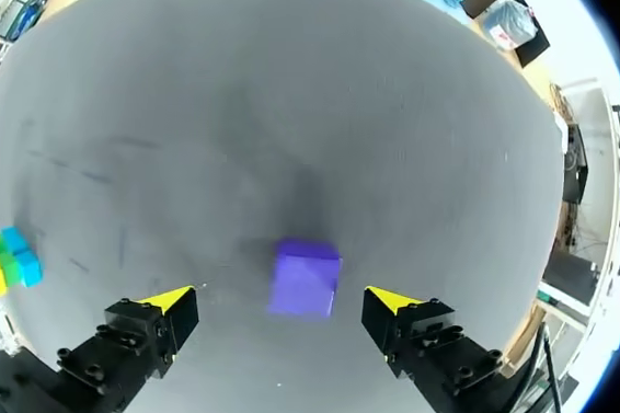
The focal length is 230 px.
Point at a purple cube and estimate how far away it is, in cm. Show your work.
Pixel: (305, 277)
Edge pixels: (272, 274), (337, 282)
Span in pixels = √((337 - 272)² + (282 - 274)²) = 65 px
True span ≈ 3.0 cm
Depth = focal length × true span / span in pixels = 230 × 3.0 / 65 = 10.6 cm
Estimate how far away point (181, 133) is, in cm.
12.8
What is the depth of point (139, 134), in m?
0.129
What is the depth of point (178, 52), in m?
0.121
